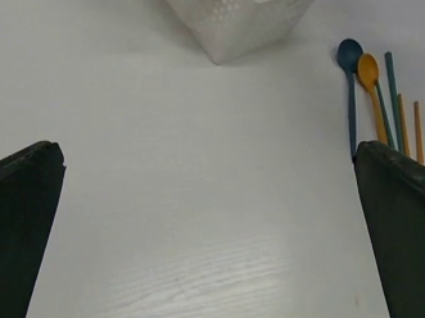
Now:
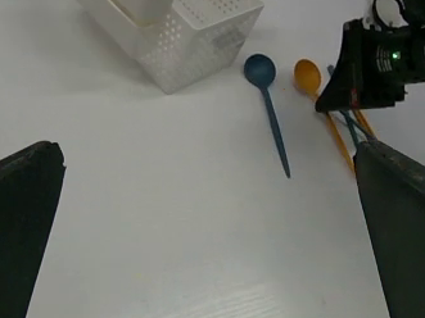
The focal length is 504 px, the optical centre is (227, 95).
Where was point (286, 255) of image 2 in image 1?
[324, 248]
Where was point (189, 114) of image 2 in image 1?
[237, 88]
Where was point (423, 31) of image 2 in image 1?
moved
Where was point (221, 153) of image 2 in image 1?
[267, 133]
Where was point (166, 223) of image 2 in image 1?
[205, 202]
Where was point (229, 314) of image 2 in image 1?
[261, 303]
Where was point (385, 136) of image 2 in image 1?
out of view
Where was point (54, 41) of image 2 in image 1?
out of view
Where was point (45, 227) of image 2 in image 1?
on the gripper
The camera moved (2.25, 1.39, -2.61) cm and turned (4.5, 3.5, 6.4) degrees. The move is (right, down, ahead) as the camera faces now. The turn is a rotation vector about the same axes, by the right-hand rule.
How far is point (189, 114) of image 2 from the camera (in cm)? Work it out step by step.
In image 1: (237, 88)
Lens distortion: small
Without the rotation = (237, 88) rotated by (-4.5, -3.5, -6.4) degrees = (208, 128)
Disparity in x = 208 - 189 = 19 px
Pixels from centre = 208 - 227 = -19 px
Depth = (focal length × move right - pixels from centre × move ahead) / disparity = (504 × 2.25 - (-19) × (-2.61)) / 19 = (1134 - 49.59) / 19 = 1084.41 / 19 = 57.1 cm
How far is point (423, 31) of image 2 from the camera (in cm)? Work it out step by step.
In image 1: it moved, so can't triangulate
Estimated depth ≈ 49.3 cm
